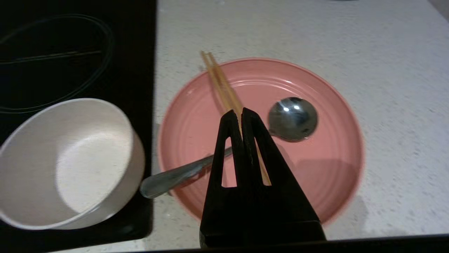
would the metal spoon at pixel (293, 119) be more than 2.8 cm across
Yes.
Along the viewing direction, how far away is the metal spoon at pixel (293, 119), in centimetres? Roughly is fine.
Approx. 24 cm.
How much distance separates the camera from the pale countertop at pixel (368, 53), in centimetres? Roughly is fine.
Approx. 31 cm.
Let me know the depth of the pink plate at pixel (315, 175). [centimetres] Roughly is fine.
Approx. 22 cm.
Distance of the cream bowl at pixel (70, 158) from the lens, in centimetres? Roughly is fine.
Approx. 25 cm.
